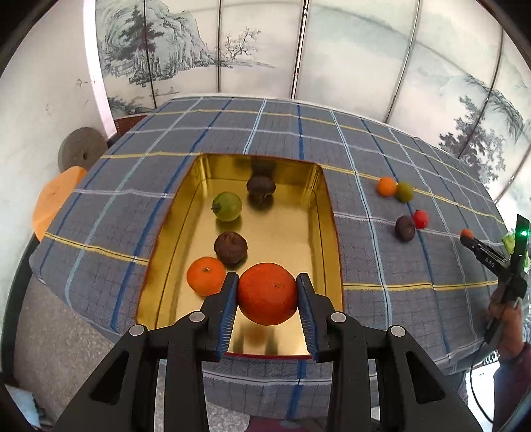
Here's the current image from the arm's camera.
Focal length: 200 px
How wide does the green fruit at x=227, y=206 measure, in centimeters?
Around 3.6 cm.

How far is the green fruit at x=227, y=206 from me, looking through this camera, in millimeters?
Around 233 mm.

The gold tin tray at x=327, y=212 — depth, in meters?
Around 0.227 m.

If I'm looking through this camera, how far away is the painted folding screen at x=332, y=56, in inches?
Around 24.7 in.

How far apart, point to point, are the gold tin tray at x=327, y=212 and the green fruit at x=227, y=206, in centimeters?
Around 11.5 cm.

